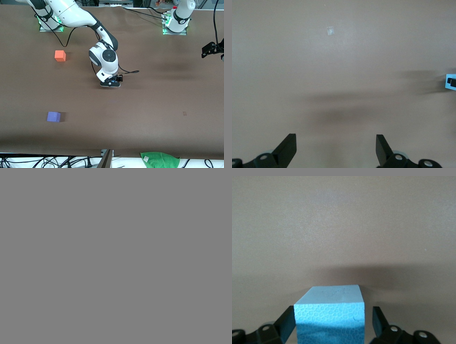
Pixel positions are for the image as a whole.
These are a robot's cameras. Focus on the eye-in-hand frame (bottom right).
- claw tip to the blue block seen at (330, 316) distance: 5.5 cm
